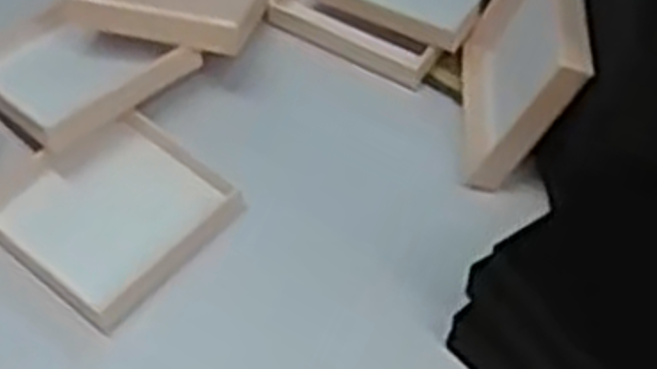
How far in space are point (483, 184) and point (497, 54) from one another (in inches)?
2.42

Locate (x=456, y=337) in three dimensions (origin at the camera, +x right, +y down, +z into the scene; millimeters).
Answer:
(45, 53, 434)

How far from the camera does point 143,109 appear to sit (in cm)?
50.0

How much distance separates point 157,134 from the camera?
0.497 m

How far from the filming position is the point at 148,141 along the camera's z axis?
0.495 meters

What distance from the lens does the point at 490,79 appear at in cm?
50.7

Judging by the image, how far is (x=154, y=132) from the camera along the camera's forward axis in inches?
19.59

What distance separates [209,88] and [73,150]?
6.4cm

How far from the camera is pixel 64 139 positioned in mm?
479

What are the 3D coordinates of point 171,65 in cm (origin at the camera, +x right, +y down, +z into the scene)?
(-6.4, -4.9, 49.0)

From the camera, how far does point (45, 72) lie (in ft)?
1.703

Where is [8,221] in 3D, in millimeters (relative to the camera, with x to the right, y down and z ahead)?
(-126, 15, 474)

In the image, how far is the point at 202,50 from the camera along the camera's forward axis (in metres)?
0.493

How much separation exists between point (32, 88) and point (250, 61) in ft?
0.308

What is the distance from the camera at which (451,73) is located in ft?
1.695
